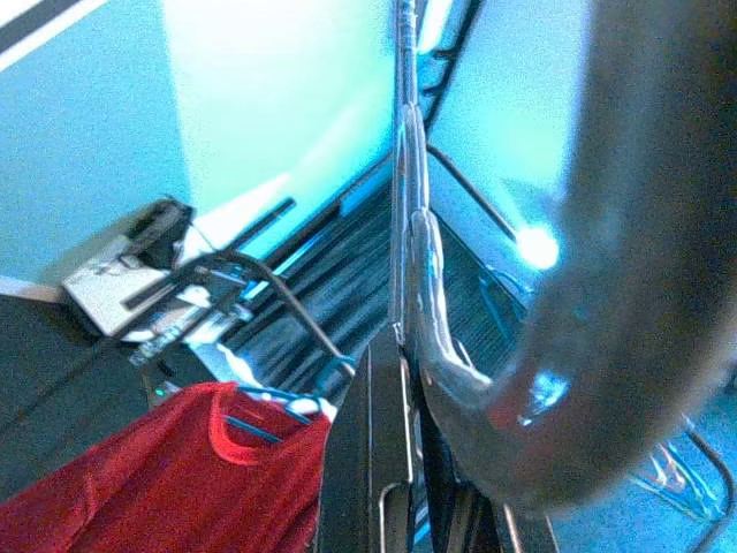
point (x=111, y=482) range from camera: 55.1 cm
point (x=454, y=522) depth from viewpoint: 6.7 cm
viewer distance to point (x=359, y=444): 6.9 cm
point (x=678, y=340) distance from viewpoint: 5.4 cm
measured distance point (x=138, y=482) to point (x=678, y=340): 63.7 cm
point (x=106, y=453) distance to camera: 56.3 cm
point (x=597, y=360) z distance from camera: 5.2 cm
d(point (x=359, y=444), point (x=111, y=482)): 61.4 cm
